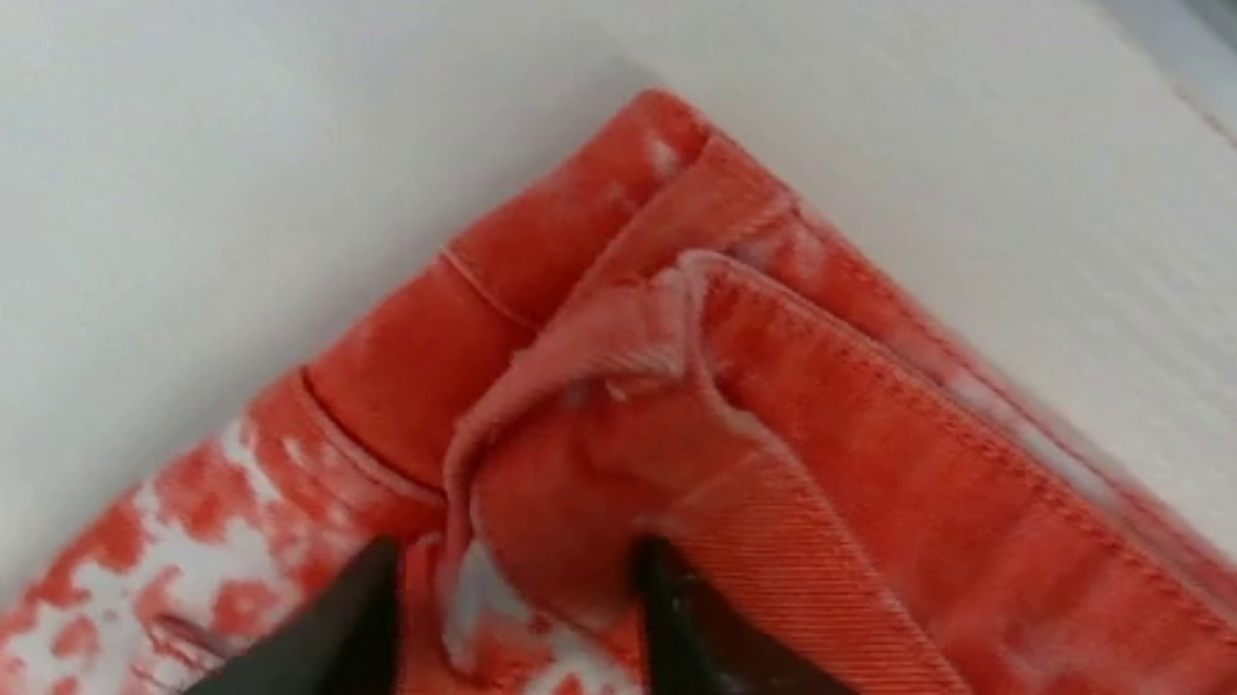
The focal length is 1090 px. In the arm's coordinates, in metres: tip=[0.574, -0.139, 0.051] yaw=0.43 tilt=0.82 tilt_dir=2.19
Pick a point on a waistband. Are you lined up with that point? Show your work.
Waistband: pixel (621, 398)
Spot straight below the gripper: (517, 565)
Offset right in the image ≈ 0.015 m
Offset up in the image ≈ 0.023 m
Image right, in the arm's axes = (cos(yaw), sin(yaw)) = (cos(0.43), sin(0.43)) = (0.909, 0.417)
Image up, in the arm's axes = (-sin(yaw), cos(yaw)) = (-0.417, 0.909)
Move = offset right * image right + offset up * image up = 0.015 * (0.909, 0.417) + 0.023 * (-0.417, 0.909) = (0.004, 0.027) m
Goal = tip + move = (0.574, -0.139) + (0.004, 0.027) = (0.578, -0.112) m
Length of the move = sqrt(0.004^2 + 0.027^2) = 0.027 m
Lined up (within 0.02 m)? 0.027 >= 0.02, so no
